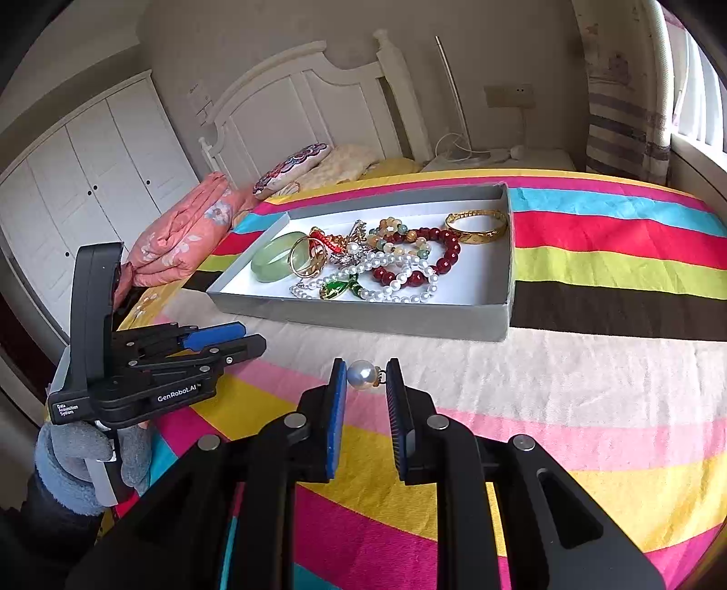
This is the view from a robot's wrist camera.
1. what depth is the spot at [512, 508] at
In millimeters, please. Digits only.
50
2. Say whether the spot at [327, 264] is located less than 100 mm from the camera that shot this. True or false?
False.
3. The spot at [565, 398] or the spot at [297, 441], farther from camera?
spot at [565, 398]
4. Depth to the spot at [484, 124], please. In millimeters, please. Digits only.
802
5. how far the spot at [512, 508] from the spot at [319, 523]
In millimeters, please. Digits only.
104
6. In terms of distance from the camera, by what margin does the spot at [373, 229] exceed the spot at [319, 523], in millimeters? Digits only.
172
7. The spot at [484, 124] from the spot at [565, 398], distance, in millimeters? Digits only.
1027
